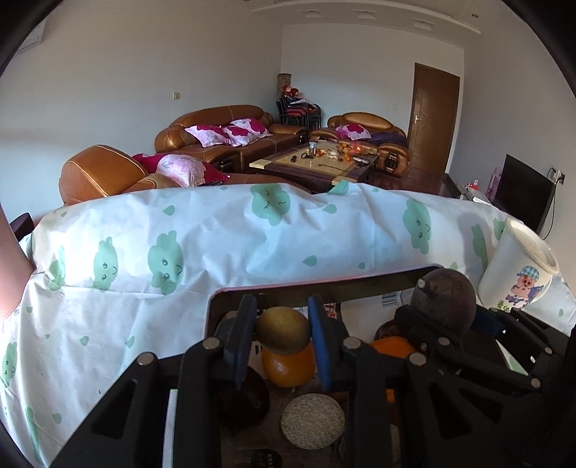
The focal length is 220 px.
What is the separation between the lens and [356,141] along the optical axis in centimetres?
275.4

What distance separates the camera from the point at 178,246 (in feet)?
0.666

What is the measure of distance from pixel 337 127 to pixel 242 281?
3813 mm

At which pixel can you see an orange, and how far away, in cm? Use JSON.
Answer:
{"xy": [288, 367], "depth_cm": 11.7}

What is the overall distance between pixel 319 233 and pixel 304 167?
1403 millimetres

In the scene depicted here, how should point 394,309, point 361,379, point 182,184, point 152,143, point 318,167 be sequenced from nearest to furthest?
point 361,379 → point 394,309 → point 182,184 → point 318,167 → point 152,143

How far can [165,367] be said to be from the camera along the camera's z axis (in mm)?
67

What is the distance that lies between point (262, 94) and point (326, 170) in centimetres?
293.6

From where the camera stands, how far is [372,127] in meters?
3.058

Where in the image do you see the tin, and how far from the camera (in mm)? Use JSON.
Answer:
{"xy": [324, 286], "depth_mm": 156}

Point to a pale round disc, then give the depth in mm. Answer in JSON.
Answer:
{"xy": [311, 421], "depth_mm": 87}

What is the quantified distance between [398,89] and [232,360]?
14.571 ft

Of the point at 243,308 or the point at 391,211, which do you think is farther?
the point at 391,211

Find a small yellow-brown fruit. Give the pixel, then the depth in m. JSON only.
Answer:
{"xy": [283, 330], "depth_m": 0.100}

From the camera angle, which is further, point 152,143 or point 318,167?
point 152,143

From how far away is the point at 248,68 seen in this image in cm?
273.6

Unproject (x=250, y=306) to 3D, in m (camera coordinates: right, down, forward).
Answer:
(-0.016, 0.031, 0.108)

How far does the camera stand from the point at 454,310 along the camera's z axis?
9.5 centimetres

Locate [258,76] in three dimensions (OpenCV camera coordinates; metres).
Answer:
(-0.404, -2.980, 3.012)

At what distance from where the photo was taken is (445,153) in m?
2.984

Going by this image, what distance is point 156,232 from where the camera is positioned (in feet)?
0.673
